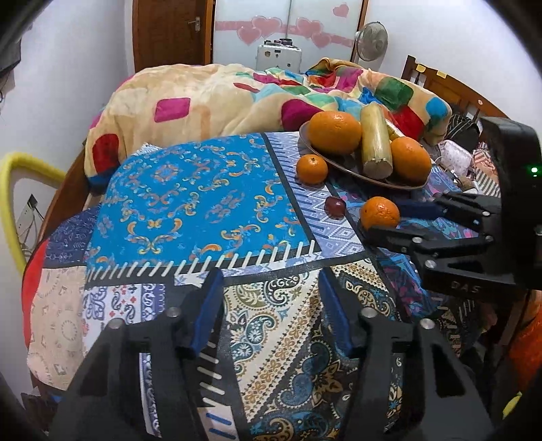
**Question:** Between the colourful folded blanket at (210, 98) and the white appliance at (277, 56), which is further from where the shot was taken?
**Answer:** the white appliance

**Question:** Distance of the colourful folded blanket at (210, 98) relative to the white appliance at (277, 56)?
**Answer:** around 51.6 inches

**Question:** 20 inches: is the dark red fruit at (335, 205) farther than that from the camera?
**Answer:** no

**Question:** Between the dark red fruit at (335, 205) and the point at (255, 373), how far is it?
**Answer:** around 5.9 inches

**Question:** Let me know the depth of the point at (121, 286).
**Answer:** around 4.7 inches

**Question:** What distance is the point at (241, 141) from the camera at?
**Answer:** around 10.5 inches

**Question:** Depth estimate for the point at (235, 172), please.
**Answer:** around 8.6 inches

